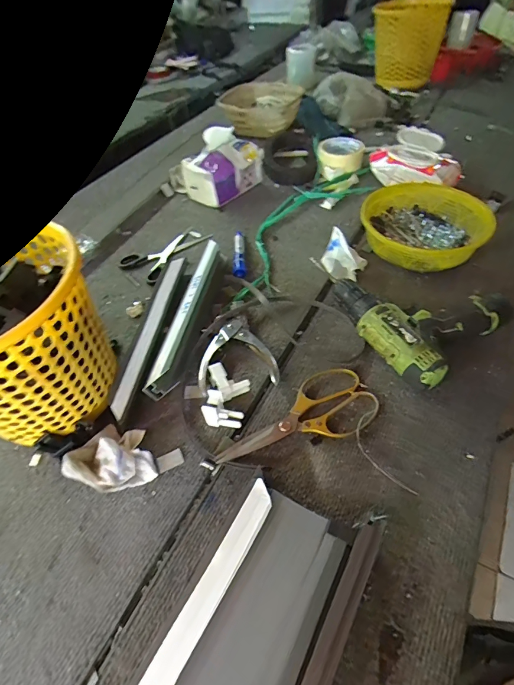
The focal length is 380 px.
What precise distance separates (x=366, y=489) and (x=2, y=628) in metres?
0.36

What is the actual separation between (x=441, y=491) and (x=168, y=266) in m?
0.48

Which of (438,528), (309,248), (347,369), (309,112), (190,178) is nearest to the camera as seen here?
(438,528)

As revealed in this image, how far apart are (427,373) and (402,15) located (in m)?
1.28

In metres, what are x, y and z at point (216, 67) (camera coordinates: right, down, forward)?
(-0.202, -1.371, 1.882)

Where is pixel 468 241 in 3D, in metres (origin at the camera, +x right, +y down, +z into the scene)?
(0.347, -0.165, 0.619)

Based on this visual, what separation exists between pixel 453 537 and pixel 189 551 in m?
0.26

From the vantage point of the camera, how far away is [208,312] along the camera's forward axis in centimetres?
55.6

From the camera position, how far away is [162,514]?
392 mm

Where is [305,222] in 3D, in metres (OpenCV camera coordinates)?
(0.094, -0.233, 0.736)

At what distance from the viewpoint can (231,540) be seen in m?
0.35

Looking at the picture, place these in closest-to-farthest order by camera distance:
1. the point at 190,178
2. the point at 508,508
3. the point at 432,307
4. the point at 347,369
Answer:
the point at 347,369 → the point at 432,307 → the point at 190,178 → the point at 508,508

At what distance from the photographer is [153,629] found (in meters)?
0.33

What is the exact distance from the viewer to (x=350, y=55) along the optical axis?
135.4 centimetres

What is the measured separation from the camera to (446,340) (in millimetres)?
485

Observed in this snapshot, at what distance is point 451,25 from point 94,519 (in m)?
1.61

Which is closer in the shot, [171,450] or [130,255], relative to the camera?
[171,450]

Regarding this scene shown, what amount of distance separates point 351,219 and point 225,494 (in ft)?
1.75

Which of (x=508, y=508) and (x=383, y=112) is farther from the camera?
(x=508, y=508)

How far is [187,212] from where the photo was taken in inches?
31.46

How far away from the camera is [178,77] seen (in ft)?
6.45

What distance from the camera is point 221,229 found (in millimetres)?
729

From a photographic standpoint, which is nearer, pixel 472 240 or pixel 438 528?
pixel 438 528
